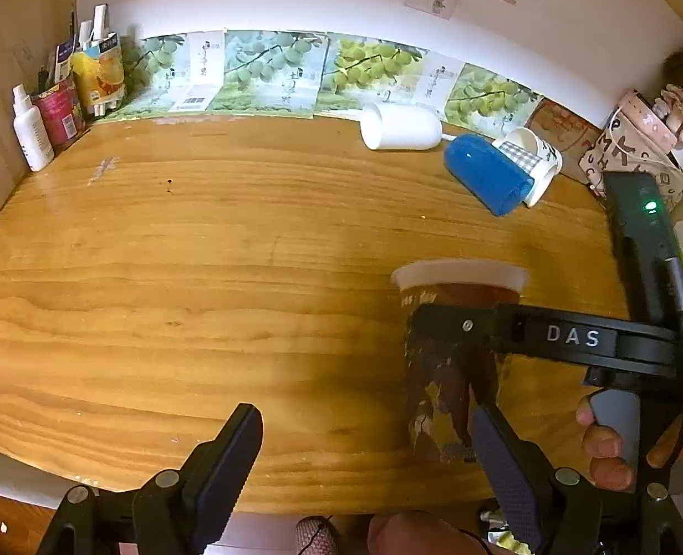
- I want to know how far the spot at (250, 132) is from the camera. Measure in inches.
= 14.9
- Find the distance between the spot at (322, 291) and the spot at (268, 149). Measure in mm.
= 195
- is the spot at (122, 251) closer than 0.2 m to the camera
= No.
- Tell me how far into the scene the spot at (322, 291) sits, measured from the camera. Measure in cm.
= 26.8
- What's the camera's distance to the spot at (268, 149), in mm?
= 361
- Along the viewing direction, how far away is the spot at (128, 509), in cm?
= 5.9
